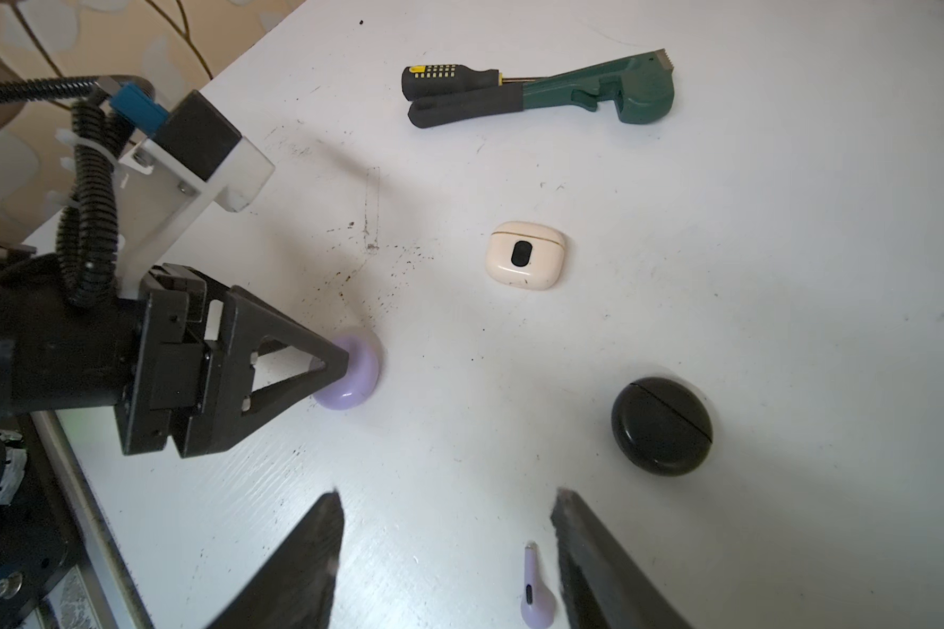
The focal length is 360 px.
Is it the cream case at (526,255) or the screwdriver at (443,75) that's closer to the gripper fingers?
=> the cream case
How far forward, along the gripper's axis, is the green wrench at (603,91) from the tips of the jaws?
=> roughly 28 cm
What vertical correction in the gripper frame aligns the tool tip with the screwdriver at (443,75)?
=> 12 cm up
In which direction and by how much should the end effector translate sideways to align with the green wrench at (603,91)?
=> 14 cm right
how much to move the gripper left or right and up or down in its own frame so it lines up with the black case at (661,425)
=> 12 cm right / 5 cm down
